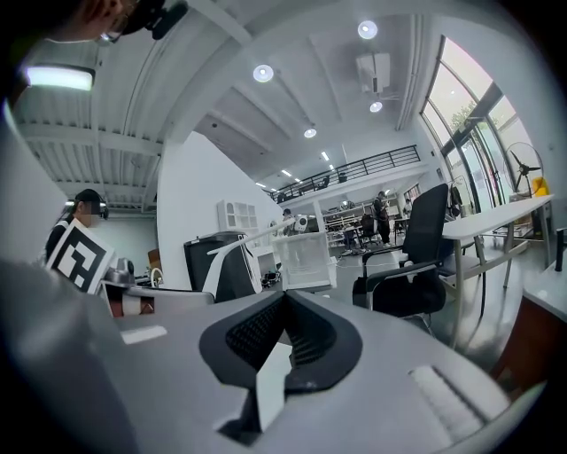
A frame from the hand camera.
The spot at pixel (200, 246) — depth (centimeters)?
121.7 cm
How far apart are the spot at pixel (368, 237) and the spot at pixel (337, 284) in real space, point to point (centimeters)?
279.5 cm
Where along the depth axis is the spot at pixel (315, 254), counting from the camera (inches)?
43.3 in
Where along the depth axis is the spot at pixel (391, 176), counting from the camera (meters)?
3.980 m
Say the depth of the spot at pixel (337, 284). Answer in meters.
1.852 m
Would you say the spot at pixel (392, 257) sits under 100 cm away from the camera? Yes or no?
No
